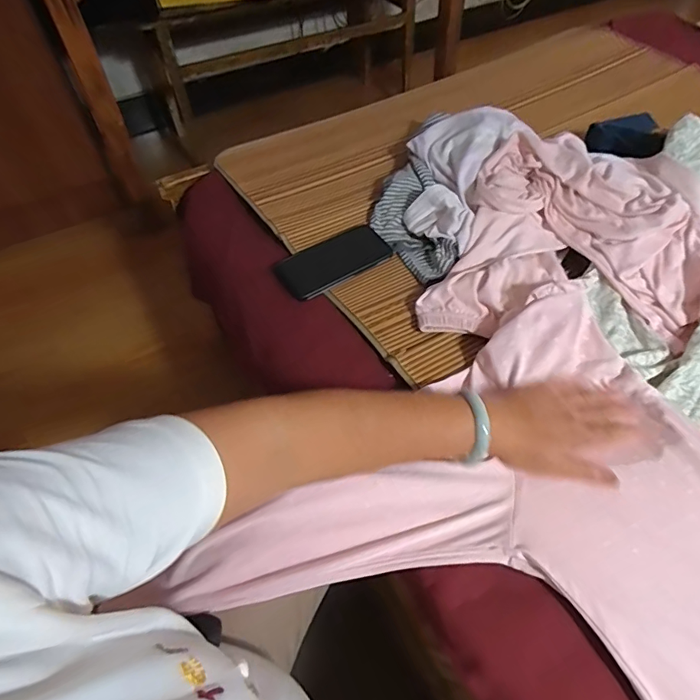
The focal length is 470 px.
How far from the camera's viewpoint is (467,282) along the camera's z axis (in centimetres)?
59.9

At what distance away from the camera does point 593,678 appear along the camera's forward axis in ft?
1.216

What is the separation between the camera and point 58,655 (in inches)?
8.91

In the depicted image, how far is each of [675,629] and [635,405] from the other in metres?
0.215

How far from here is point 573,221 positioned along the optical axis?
2.139 ft

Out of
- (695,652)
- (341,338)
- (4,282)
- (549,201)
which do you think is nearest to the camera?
(695,652)

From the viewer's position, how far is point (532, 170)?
0.694 meters

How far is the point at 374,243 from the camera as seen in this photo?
2.254 ft

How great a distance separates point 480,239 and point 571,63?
25.31 inches

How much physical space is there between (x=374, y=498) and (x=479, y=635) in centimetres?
14.5

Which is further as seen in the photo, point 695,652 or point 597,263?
point 597,263

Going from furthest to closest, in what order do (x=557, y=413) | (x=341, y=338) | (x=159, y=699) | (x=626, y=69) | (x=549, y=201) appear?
(x=626, y=69) → (x=549, y=201) → (x=341, y=338) → (x=557, y=413) → (x=159, y=699)

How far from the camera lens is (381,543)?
439mm

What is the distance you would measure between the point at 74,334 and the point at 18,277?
0.834ft

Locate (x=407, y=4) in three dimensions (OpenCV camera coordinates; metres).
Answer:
(0.177, -1.060, 1.429)

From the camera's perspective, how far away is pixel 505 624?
0.407m

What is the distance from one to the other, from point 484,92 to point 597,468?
0.862 meters

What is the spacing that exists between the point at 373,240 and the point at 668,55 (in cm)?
81.9

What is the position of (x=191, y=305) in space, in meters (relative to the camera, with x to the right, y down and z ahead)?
(-0.360, -0.100, 1.063)

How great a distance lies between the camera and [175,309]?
1.087 meters

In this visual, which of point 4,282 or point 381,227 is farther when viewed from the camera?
point 4,282

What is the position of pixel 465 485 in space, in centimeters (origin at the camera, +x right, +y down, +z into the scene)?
(11.3, 13.4, 45.9)
